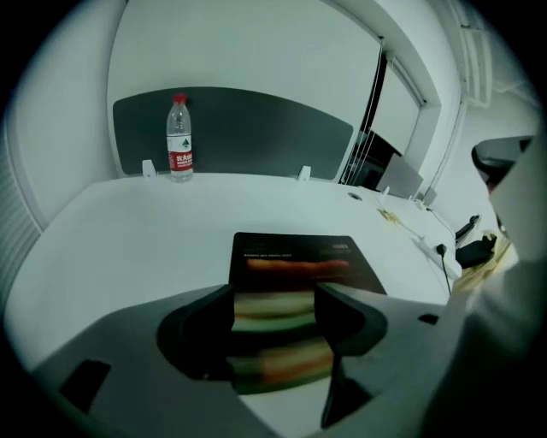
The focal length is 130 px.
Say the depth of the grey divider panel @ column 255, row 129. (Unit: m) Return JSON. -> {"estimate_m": 0.328}
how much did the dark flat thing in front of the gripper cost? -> can't tell from the photo
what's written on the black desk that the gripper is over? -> the desk is white, not black
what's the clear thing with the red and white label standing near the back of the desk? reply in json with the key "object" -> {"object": "plastic bottle"}
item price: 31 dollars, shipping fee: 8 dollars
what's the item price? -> 31 dollars
